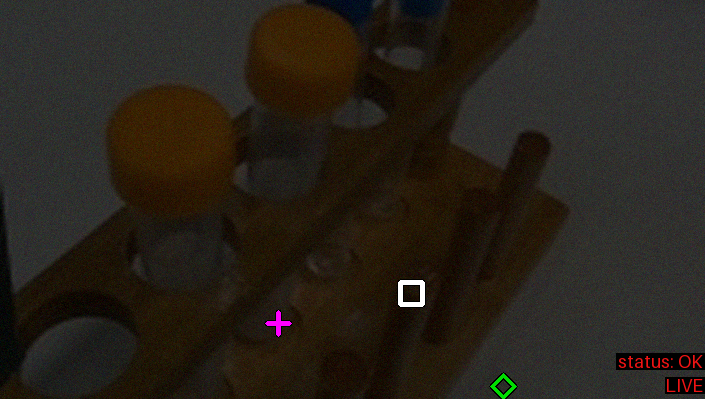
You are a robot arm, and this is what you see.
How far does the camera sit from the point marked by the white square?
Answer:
roughly 0.179 m
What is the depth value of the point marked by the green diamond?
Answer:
roughly 0.249 m
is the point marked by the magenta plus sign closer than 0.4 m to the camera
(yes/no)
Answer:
yes
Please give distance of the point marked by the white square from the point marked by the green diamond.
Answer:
roughly 0.086 m
